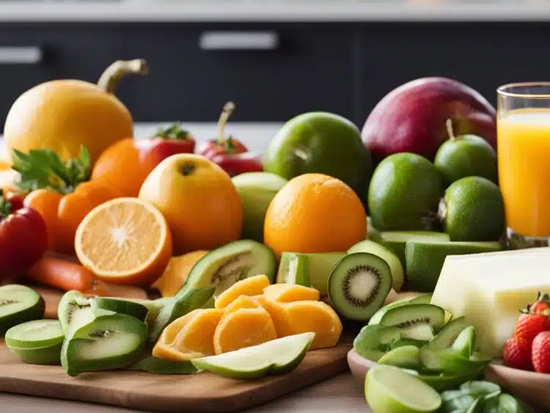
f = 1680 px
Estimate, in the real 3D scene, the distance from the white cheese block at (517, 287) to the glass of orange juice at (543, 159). 25.5 cm
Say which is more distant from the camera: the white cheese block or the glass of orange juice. The glass of orange juice
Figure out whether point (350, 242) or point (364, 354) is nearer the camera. Point (364, 354)
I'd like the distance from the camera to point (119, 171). 135.2 cm
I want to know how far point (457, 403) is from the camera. 99.8 cm
